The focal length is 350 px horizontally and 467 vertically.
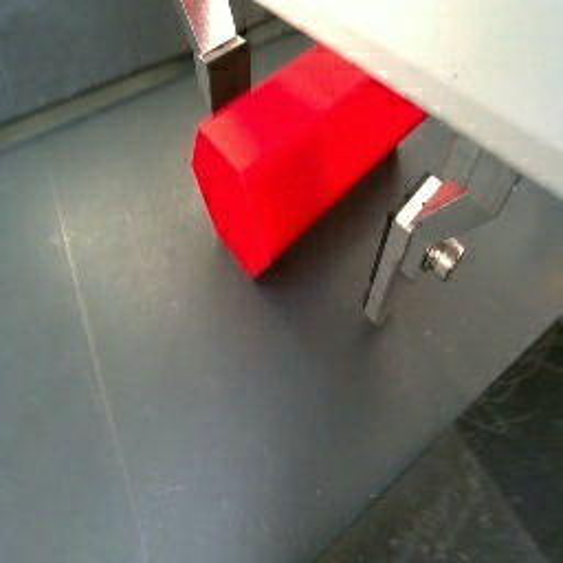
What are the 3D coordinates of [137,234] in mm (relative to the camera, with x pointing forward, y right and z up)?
(159, -63, 17)

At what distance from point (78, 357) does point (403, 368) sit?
125mm

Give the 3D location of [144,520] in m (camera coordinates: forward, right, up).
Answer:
(0.109, -0.042, -0.056)

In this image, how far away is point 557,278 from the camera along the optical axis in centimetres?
14.6

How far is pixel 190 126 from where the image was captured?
0.191 m

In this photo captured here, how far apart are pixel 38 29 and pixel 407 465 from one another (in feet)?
0.770

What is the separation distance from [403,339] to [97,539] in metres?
0.118

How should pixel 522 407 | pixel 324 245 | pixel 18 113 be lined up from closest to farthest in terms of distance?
pixel 522 407, pixel 324 245, pixel 18 113

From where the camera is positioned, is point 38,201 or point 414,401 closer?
point 414,401

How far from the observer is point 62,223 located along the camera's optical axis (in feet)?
0.532

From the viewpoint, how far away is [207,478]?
0.374 ft

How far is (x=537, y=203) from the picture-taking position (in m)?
0.164

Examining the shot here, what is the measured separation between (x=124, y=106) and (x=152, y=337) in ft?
0.394

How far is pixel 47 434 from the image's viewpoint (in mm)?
120

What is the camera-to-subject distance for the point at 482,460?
0.354ft

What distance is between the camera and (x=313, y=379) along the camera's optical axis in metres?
0.128

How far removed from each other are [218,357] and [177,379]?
0.017 m

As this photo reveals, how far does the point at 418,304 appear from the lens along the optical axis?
0.141 m

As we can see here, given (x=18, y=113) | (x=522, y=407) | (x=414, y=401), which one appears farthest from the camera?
(x=18, y=113)

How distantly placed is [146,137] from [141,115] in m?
0.016

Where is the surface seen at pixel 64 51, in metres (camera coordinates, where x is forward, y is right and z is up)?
(0.187, -0.115, 0.096)

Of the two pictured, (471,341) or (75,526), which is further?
(471,341)

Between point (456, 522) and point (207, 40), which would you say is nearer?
point (456, 522)
